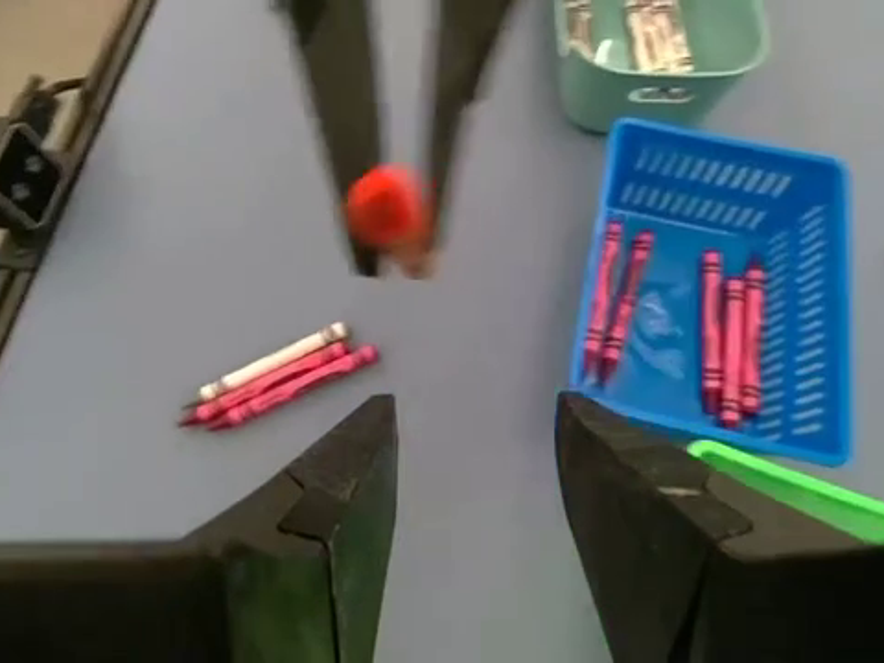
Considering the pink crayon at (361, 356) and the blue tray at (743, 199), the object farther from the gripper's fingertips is the blue tray.
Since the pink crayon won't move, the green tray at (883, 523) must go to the left in the image to meet it.
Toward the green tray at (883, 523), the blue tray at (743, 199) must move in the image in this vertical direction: down.
